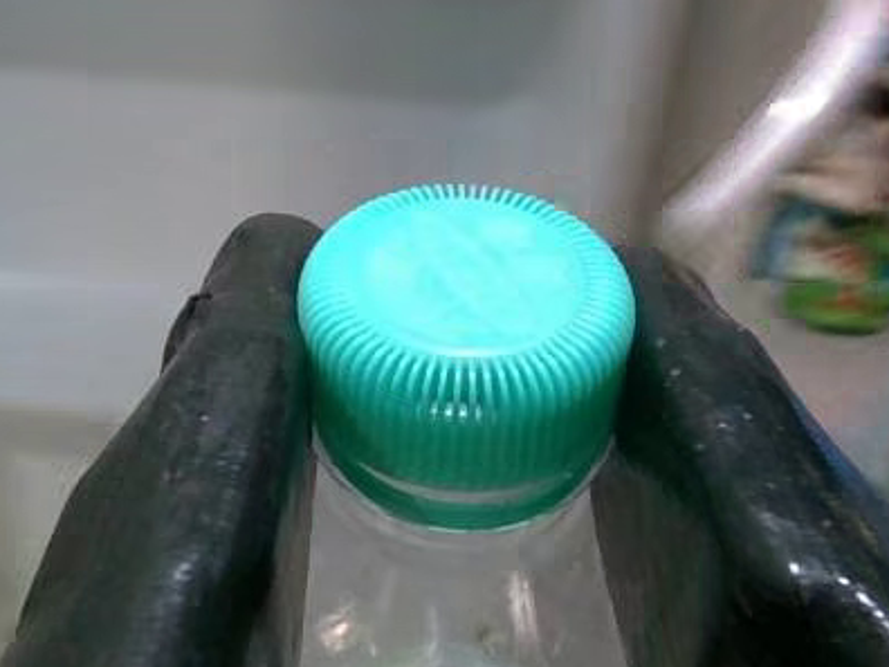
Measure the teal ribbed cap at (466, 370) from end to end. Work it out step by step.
Actual span ≈ 3.3 cm
Endpoints: (466, 187), (466, 528)
Apparent span = 528 − 187 = 341 px
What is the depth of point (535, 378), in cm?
7.2
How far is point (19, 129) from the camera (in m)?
0.36
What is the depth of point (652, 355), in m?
0.08
